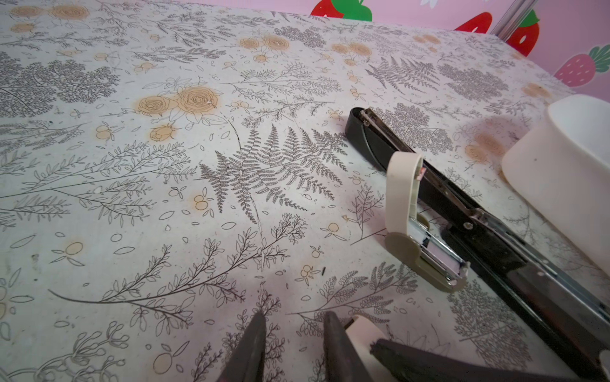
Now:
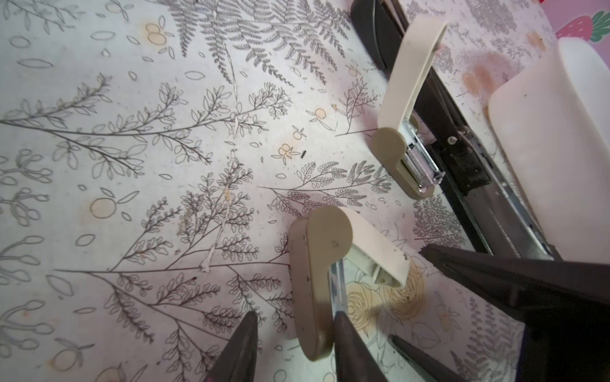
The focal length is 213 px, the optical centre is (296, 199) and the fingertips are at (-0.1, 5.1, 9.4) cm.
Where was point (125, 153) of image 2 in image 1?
[180, 308]
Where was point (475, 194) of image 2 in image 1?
[514, 276]
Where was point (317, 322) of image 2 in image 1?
out of view
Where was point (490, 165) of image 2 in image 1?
[520, 241]
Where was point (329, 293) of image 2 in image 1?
out of view
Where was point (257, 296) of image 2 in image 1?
out of view
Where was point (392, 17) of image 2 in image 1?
[380, 134]
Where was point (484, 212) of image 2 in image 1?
[532, 294]
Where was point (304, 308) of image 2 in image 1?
out of view
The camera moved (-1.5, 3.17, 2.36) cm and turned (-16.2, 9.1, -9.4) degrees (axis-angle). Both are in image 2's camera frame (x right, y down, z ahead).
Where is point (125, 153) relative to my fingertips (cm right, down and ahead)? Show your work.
Same point in image 1: (180, 308)
Lens distortion: small, but non-square pixels can throw off triangulation
Estimated depth ~ 10.3 cm
Right of the camera = (x - centre x) * depth / focal length = (125 - 296) * 10.3 / 213 = -8.3 cm
Down from the camera = (y - centre y) * depth / focal length = (153 - 199) * 10.3 / 213 = -2.2 cm
From the fingertips = (right, down, depth) - fingertips = (-8.3, -2.2, 10.3) - (-0.1, 5.1, 9.4) = (-8.2, -7.3, 0.9) cm
Between the fingers? no
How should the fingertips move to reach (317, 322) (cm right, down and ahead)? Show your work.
Same point in image 1: out of view, so can't triangulate
Estimated depth ~ 9.1 cm
Right of the camera ~ 0.9 cm
Down from the camera ~ 4.9 cm
From the fingertips = (right, down, depth) - fingertips = (0.9, 4.9, 9.1) - (-0.1, 5.1, 9.4) = (1.0, -0.2, -0.3) cm
Between the fingers? yes
